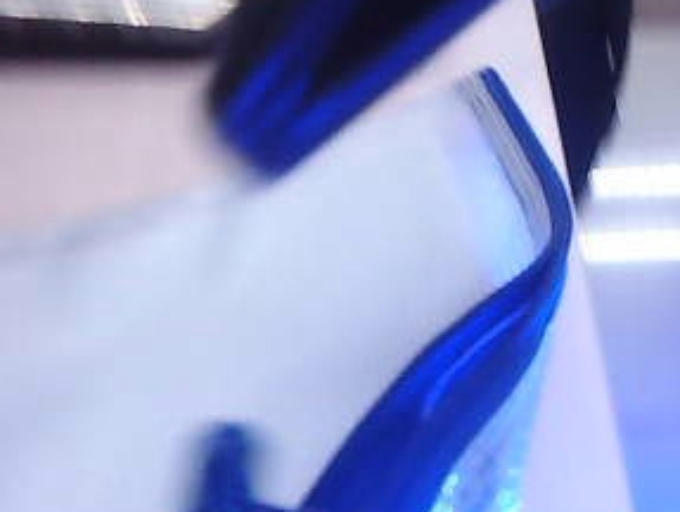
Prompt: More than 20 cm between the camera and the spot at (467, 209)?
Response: yes

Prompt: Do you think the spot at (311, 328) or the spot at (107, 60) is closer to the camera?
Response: the spot at (311, 328)

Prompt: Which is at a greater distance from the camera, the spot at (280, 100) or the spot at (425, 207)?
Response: the spot at (425, 207)

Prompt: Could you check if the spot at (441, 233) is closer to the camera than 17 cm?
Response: no

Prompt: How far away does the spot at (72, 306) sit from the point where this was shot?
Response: 37.7 cm

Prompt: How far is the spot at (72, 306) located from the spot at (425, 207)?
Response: 12.2 cm

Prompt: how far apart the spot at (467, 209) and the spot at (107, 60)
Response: 16.0 cm

